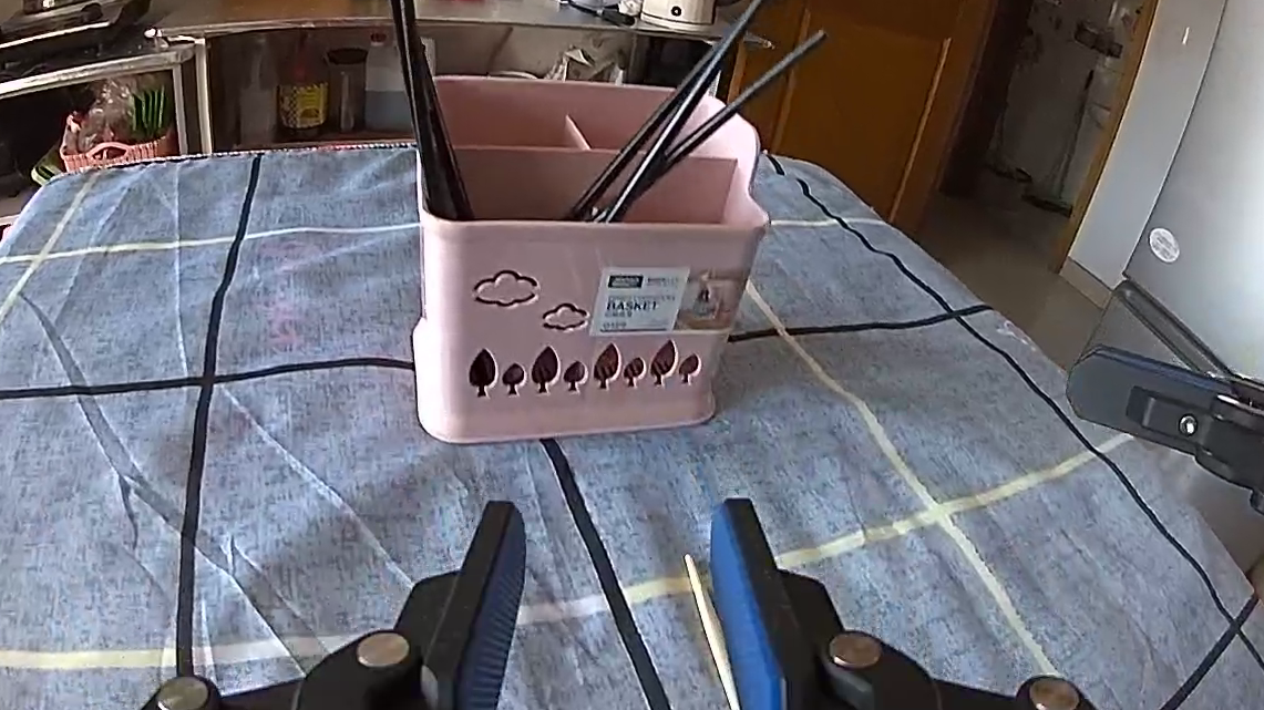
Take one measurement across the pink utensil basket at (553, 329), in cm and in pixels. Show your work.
Physical size ≈ 16.9 cm
Edge pixels: (582, 433), (601, 84)
Size in the image = √((601 - 582)² + (433 - 84)²) = 350 px
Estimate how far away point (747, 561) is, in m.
0.097
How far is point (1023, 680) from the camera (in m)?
0.224
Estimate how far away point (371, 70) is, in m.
1.343
